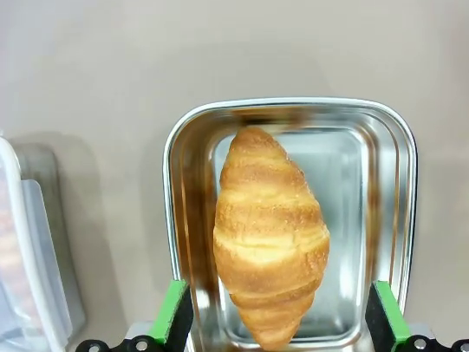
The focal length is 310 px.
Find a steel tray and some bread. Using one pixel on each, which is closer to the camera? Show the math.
Steel tray: at (353, 148), depth ~ 19.6 cm
Bread: at (270, 231), depth ~ 16.1 cm
Compare the depths: 16.1 < 19.6
Closer to the camera: bread
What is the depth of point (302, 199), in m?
0.170
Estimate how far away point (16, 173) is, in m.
0.145
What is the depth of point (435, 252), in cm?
21.4
